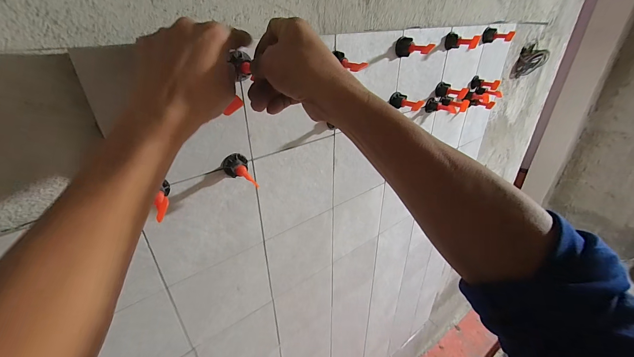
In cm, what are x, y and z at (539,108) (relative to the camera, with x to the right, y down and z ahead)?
(90.1, -28.5, 112.0)

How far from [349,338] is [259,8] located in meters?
0.872

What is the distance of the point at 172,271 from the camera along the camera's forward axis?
37.7cm

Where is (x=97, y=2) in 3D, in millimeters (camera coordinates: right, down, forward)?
(-197, -158, 249)

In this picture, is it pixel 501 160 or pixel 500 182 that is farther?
pixel 501 160

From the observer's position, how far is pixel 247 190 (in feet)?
1.305

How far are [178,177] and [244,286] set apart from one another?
0.774 ft

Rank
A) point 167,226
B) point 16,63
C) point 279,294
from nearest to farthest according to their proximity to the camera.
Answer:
point 16,63, point 167,226, point 279,294

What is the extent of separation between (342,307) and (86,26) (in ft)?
2.392

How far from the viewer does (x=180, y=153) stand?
323 millimetres

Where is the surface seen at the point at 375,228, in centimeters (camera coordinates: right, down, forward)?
(14.3, 12.1, 67.4)

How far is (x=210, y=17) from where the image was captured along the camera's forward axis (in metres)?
0.309

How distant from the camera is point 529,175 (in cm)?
213.3

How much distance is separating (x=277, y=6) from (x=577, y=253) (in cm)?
38.2

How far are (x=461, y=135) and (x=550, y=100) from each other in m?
1.600

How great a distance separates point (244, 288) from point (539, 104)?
50.78 inches

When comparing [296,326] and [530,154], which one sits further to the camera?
[530,154]

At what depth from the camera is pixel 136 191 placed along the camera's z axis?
19.1cm

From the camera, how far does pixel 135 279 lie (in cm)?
34.7

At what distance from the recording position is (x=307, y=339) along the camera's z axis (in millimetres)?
682

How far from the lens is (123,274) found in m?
0.192

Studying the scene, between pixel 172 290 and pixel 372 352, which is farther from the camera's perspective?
pixel 372 352

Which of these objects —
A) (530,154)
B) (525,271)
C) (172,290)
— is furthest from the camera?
(530,154)
